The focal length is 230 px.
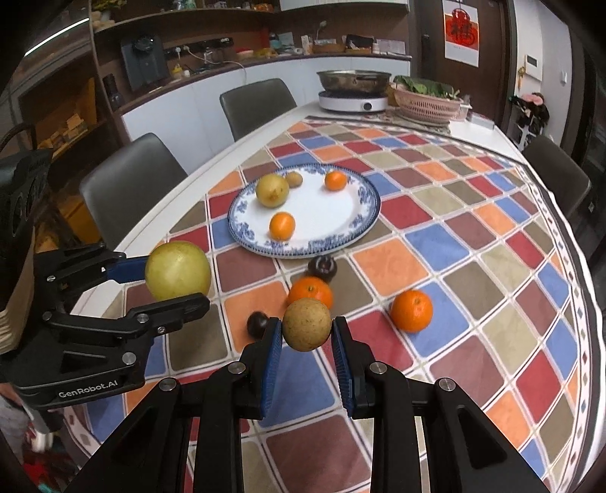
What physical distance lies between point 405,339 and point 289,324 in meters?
0.136

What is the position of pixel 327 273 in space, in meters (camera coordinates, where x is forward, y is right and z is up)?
(0.229, 0.020, -0.012)

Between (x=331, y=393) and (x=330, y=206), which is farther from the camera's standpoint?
(x=330, y=206)

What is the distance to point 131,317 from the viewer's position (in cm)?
8.9

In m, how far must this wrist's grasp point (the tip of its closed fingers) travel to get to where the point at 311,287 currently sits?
0.077

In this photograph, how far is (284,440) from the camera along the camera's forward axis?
148 mm

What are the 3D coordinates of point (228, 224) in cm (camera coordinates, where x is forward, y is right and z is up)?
(30.8, -10.8, 5.0)

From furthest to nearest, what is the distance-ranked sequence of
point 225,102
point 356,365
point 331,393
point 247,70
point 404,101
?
point 247,70, point 225,102, point 404,101, point 331,393, point 356,365

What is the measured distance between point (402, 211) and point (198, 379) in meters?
0.324

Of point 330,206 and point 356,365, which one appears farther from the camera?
point 330,206

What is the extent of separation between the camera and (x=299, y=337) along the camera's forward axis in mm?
108

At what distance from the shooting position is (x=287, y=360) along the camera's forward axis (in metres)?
0.195

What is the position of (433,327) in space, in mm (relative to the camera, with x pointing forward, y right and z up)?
(196, 122, -64)

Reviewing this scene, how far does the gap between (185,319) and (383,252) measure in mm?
218

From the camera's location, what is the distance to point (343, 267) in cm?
25.5

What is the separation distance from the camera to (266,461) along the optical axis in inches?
5.34

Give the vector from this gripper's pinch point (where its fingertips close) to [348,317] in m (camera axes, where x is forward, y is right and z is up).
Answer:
(0.087, 0.039, -0.017)

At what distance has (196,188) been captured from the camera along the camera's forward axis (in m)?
0.424

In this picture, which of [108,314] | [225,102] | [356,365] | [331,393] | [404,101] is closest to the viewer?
[356,365]

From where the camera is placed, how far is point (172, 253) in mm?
124

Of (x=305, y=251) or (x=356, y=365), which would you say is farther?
(x=305, y=251)

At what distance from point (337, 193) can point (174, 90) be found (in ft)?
3.188

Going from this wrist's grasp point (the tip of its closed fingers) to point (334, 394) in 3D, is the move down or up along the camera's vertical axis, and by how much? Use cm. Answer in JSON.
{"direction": "down", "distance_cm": 7.4}

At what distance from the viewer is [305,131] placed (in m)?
0.563

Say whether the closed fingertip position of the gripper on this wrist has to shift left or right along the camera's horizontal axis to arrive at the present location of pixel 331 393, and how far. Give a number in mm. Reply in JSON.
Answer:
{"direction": "right", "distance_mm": 19}

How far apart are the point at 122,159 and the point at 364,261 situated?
84.8cm

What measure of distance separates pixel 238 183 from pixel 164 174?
506 millimetres
